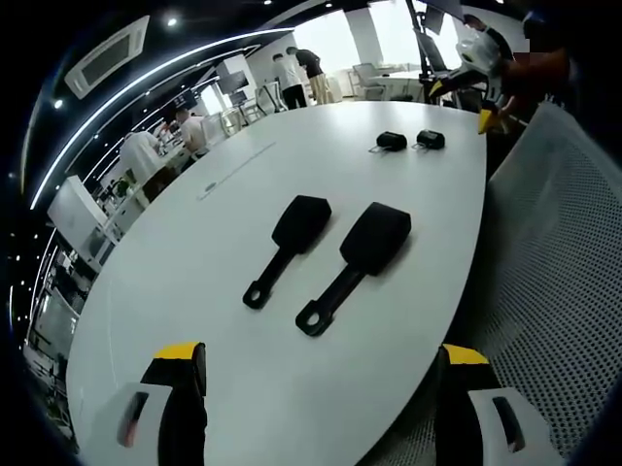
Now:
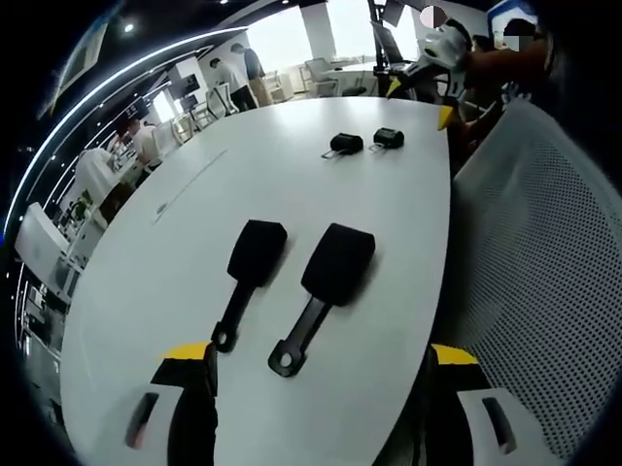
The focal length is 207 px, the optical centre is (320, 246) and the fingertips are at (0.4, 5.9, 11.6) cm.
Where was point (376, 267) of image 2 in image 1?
[410, 246]
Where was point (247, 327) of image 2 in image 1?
[281, 288]
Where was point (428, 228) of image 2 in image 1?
[461, 219]
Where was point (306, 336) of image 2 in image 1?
[337, 299]
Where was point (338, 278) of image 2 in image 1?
[374, 249]
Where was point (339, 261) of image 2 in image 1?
[377, 233]
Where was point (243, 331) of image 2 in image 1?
[276, 291]
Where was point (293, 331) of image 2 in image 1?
[325, 294]
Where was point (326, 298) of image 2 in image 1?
[360, 267]
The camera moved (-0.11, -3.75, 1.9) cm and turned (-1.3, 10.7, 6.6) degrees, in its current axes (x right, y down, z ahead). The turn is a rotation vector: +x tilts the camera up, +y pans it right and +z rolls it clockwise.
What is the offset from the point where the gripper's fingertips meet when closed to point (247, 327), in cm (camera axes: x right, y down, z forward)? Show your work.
Match in image 1: (281, 288)
Lens distortion: too large to triangulate
Depth ≈ 20.3 cm
Right of the camera ≈ -7.9 cm
Down from the camera ≈ 8.9 cm
From the fingertips = (right, down, depth) - fingertips = (-7.9, 8.9, 20.3) - (0.4, 5.9, 11.6) = (-8.3, 3.0, 8.7) cm
Would the fingertips close on that exact spot? no
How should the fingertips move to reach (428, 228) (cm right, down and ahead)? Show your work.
Match in image 1: (461, 219)
Lens distortion: too large to triangulate
Depth ≈ 22.8 cm
Right of the camera ≈ 13.2 cm
Down from the camera ≈ -2.2 cm
From the fingertips = (right, down, depth) - fingertips = (13.2, -2.2, 22.8) - (0.4, 5.9, 11.6) = (12.8, -8.1, 11.2) cm
Would the fingertips close on that exact spot? no
